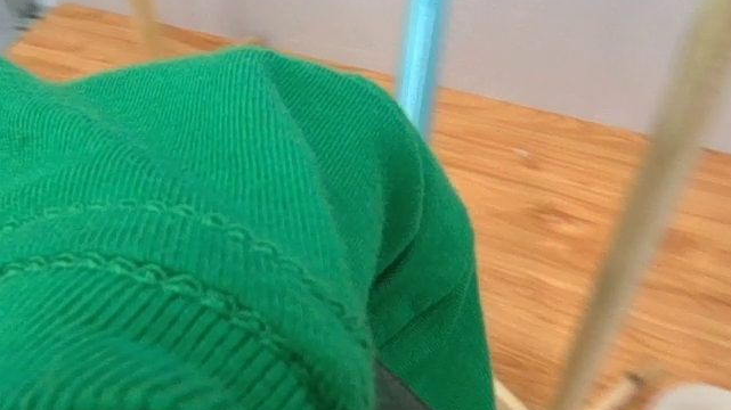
How far is the surface at (489, 78) from me, looking through this camera?
[1] 53 cm [2] 137 cm [3] 85 cm
[3] 85 cm
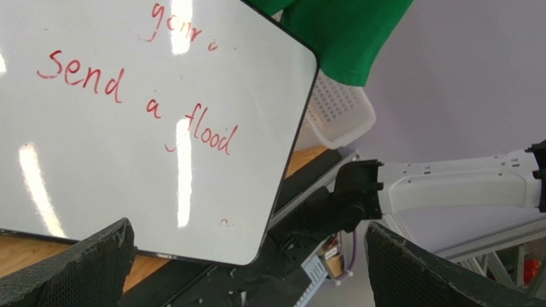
How far is the whiteboard at pixel (60, 86) from me, looking through this camera?
[1] 344 cm [2] 34 cm [3] 74 cm [4] 160 cm
[2] 34 cm
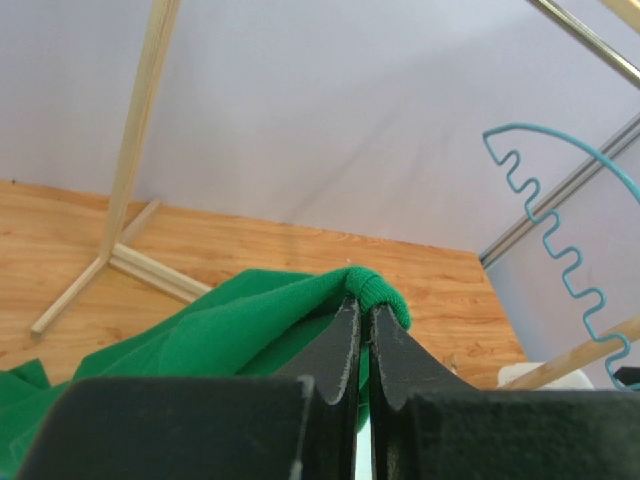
How far is the surface at (423, 119) from me, looking through this camera?
[1] 71 cm [2] 48 cm
[1] 71 cm
